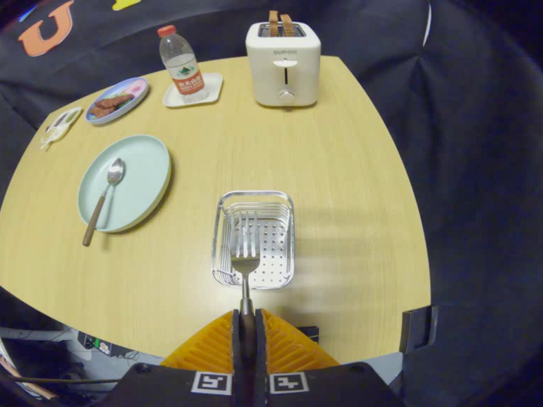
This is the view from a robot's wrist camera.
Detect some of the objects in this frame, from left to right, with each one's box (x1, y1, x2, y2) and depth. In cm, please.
- light blue plate: [78, 135, 171, 232], 36.6 cm
- spoon with brown handle: [83, 157, 125, 246], 37.4 cm
- light blue plate: [85, 78, 150, 125], 48.9 cm
- plastic water bottle: [158, 25, 208, 103], 29.8 cm
- white small tray: [163, 73, 223, 108], 46.6 cm
- white toaster: [245, 22, 321, 107], 29.5 cm

